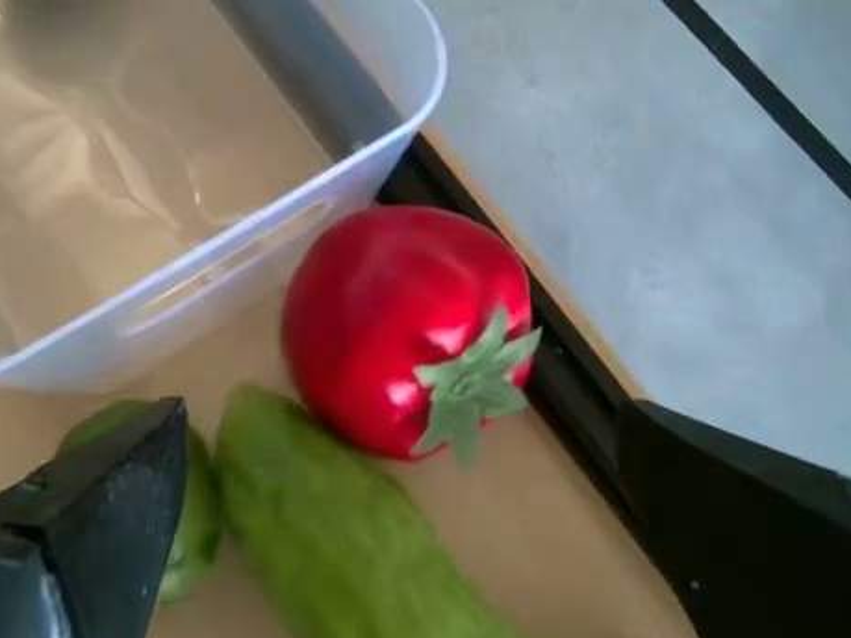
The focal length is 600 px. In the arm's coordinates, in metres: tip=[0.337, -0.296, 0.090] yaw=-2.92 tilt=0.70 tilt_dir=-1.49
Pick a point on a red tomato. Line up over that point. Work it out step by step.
Red tomato: pixel (408, 336)
Where the gripper would land: (370, 467)
Error right in the image ≈ 0.005 m
Error up in the image ≈ 0.028 m
Image right, in the arm's axes = (cos(yaw), sin(yaw)) = (cos(-2.92), sin(-2.92)) = (-0.976, -0.220)
Image up, in the arm's axes = (-sin(yaw), cos(yaw)) = (0.220, -0.976)
Move = error right · image right + error up · image up = 0.005 · (-0.976, -0.220) + 0.028 · (0.220, -0.976) = (0.001, -0.028) m
Target = tip + move = (0.337, -0.296) + (0.001, -0.028) = (0.338, -0.324) m
Length of the move = √(0.001² + (-0.028)²) = 0.028 m
Lined up to begin with (within 0.02 m)? 0.028 ≥ 0.02, so no
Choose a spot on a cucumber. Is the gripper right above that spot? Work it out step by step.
Cucumber: pixel (375, 599)
Where the gripper would land: (370, 467)
Error right in the image ≈ 0.000 m
Error up in the image ≈ -0.032 m
Image right, in the arm's axes = (cos(yaw), sin(yaw)) = (cos(-2.92), sin(-2.92)) = (-0.976, -0.220)
Image up, in the arm's axes = (-sin(yaw), cos(yaw)) = (0.220, -0.976)
Move = error right · image right + error up · image up = 0.000 · (-0.976, -0.220) + (-0.032) · (0.220, -0.976) = (-0.007, 0.031) m
Target = tip + move = (0.337, -0.296) + (-0.007, 0.031) = (0.330, -0.265) m
Length of the move = √((-0.007)² + 0.031²) = 0.032 m
Lined up (within 0.02 m)? 0.032 ≥ 0.02, so no
